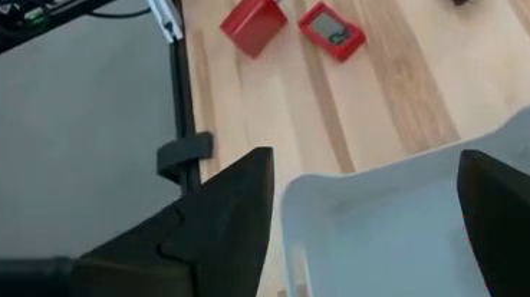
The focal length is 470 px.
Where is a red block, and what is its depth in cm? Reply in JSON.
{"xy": [252, 26], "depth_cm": 46.1}
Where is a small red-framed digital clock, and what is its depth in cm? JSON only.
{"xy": [333, 35], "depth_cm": 44.9}
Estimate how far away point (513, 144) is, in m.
0.343
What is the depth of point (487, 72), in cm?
39.4
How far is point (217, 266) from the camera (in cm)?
6.7
